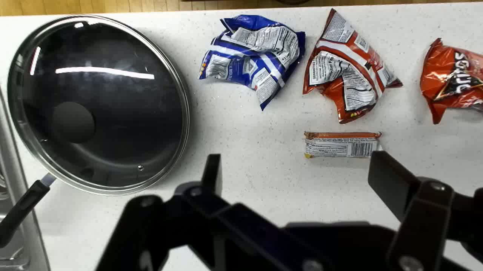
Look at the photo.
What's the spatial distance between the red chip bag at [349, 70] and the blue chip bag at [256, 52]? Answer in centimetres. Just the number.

13.3

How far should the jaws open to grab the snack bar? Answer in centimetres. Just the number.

4.0

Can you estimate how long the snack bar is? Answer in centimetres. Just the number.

11.8

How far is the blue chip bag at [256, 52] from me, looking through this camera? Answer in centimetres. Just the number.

39.5

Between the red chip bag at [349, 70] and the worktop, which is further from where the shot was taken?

worktop

